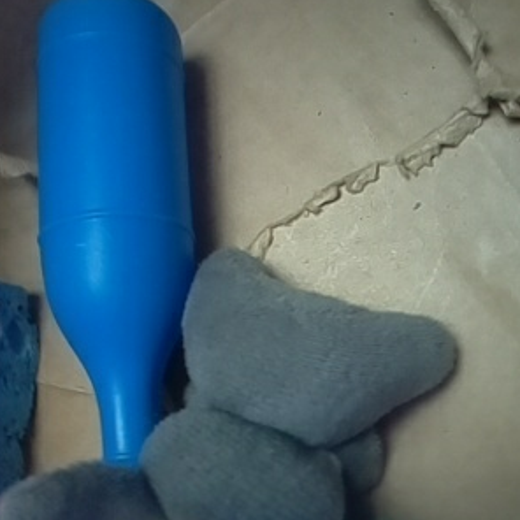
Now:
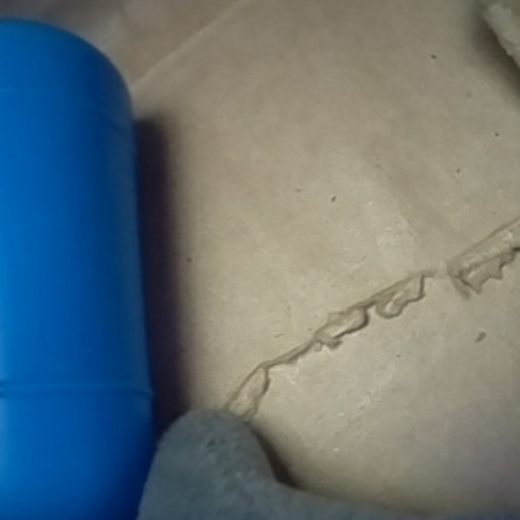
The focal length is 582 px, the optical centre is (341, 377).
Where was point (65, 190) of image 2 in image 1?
[142, 99]
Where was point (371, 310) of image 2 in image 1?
[342, 187]
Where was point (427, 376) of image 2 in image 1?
[380, 233]
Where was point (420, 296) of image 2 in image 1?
[376, 178]
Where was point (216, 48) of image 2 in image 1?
[241, 9]
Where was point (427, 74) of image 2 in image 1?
[386, 26]
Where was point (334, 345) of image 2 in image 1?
[317, 212]
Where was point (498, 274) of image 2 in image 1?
[429, 163]
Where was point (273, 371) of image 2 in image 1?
[275, 230]
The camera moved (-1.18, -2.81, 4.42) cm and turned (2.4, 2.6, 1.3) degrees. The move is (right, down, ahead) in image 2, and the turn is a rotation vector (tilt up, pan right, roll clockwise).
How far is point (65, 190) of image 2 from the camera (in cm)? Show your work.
Same point in image 1: (142, 99)
Lens distortion: too large to triangulate
Estimated depth ≈ 7.9 cm
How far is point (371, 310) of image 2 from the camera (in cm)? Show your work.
Same point in image 1: (342, 187)
Lens distortion: small
Corrected for the turn = (342, 187) rotated by (-2.4, -2.6, -1.3) degrees = (312, 214)
Parallax in y = 214 − 310 = -96 px
Pixels from centre = 214 − 377 = -163 px
Depth = (focal length × move down − pixels from centre × move ahead) ÷ parallax = (582 × (-2.81) − (-163) × 4.42) ÷ (-96) = (-1635.42 − (-720.46)) ÷ (-96) = -914.96 ÷ (-96) = 9.5 cm
